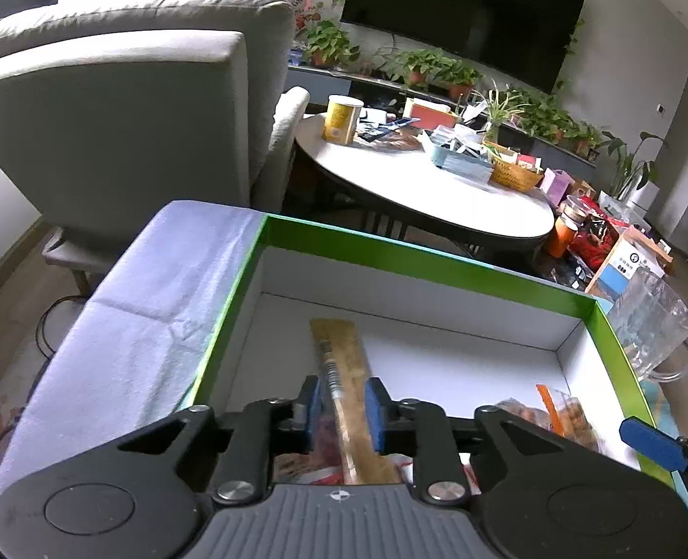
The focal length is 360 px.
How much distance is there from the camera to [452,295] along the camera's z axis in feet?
0.853

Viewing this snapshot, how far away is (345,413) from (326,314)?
0.095 metres

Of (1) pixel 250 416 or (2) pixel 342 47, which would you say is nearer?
(1) pixel 250 416

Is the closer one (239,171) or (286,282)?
(286,282)

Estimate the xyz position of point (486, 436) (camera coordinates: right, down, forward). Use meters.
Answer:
(0.036, 0.038, 0.078)

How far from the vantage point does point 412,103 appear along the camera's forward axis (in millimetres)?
1106

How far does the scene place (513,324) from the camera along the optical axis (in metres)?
0.275

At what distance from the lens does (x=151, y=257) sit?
27.5 centimetres

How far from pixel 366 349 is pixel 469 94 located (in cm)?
243.2

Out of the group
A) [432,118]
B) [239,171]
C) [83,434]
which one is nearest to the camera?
[83,434]

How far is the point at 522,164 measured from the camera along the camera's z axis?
0.916m

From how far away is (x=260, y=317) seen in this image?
253 mm

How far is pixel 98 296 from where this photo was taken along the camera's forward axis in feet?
0.758

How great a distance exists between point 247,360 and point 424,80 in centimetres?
238.2

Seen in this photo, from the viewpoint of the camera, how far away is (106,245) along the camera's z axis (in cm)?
73.6

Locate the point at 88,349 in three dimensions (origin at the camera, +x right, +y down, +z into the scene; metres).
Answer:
(-0.173, 0.045, 0.195)

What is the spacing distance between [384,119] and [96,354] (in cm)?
100.3
